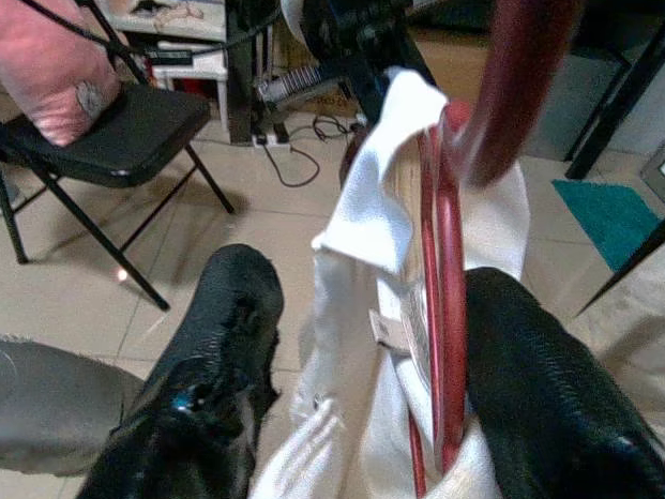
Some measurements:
Query: Is the spot at x=44, y=145 more than 14 in from where the picture was taken?
(A) No
(B) Yes
Result: B
Query: depth of the spot at x=534, y=345
(A) 4.8 in
(B) 2.6 in
Result: B
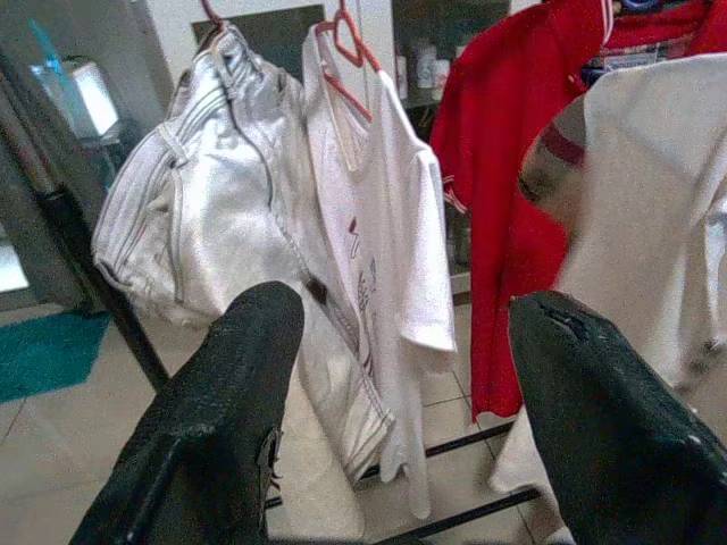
Query: Is the spot at x=631, y=234 more than 30 in from where the picture was taken?
(A) Yes
(B) No
Result: B
Query: depth of the spot at x=276, y=290
(A) 2.4 in
(B) 3.8 in
Result: B
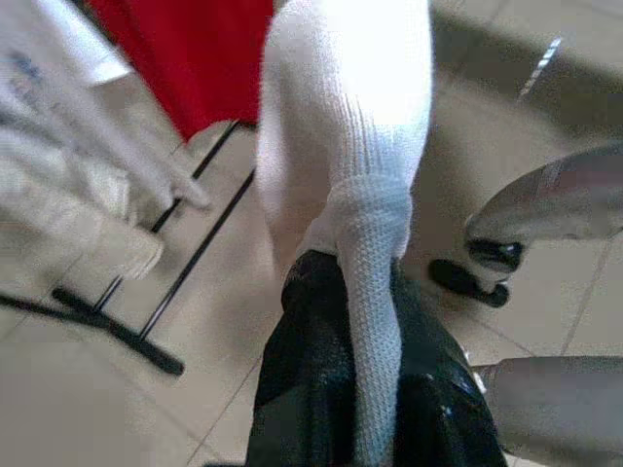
Query: Is the spot at x=511, y=297 more than 20 in from where the picture was taken?
(A) No
(B) Yes
Result: B
Query: depth of the spot at x=38, y=178
(A) 16.0 in
(B) 10.1 in
Result: A
